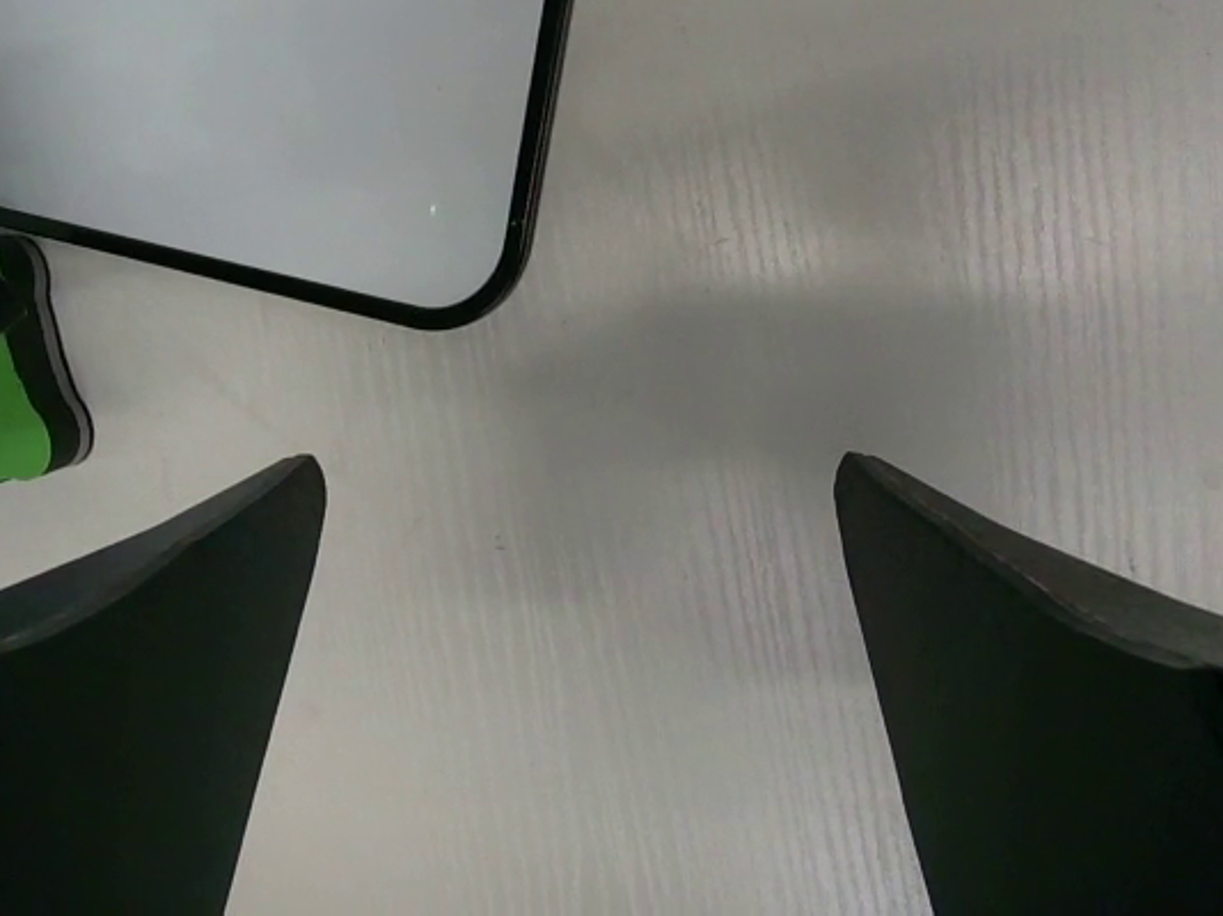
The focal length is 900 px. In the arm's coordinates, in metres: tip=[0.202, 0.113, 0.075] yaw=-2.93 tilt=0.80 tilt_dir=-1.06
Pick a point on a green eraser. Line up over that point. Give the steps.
Green eraser: at (14, 413)
Going straight down, the gripper lands at: (664, 418)
Offset right in the image ≈ -0.187 m
Offset up in the image ≈ -0.005 m
Image right, in the arm's axes = (cos(yaw), sin(yaw)) = (cos(-2.93), sin(-2.93)) = (-0.978, -0.210)
Image up, in the arm's axes = (-sin(yaw), cos(yaw)) = (0.210, -0.978)
Move = offset right × image right + offset up × image up = -0.187 × (-0.978, -0.210) + (-0.005) × (0.210, -0.978) = (0.182, 0.044) m
New position = tip + move = (0.202, 0.113) + (0.182, 0.044) = (0.384, 0.157) m
Distance to move = √(0.182² + 0.044²) = 0.187 m
Lined up already (within 0.02 m)? 0.187 ≥ 0.02, so no
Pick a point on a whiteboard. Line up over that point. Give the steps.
Whiteboard: at (248, 51)
Going straight down, the gripper lands at: (664, 418)
Offset right in the image ≈ -0.109 m
Offset up in the image ≈ 0.092 m
Image right, in the arm's axes = (cos(yaw), sin(yaw)) = (cos(-2.93), sin(-2.93)) = (-0.978, -0.210)
Image up, in the arm's axes = (-sin(yaw), cos(yaw)) = (0.210, -0.978)
Move = offset right × image right + offset up × image up = -0.109 × (-0.978, -0.210) + 0.092 × (0.210, -0.978) = (0.126, -0.067) m
New position = tip + move = (0.202, 0.113) + (0.126, -0.067) = (0.328, 0.046) m
Distance to move = √(0.126² + (-0.067)²) = 0.143 m
Lined up already (within 0.02 m)? 0.143 ≥ 0.02, so no
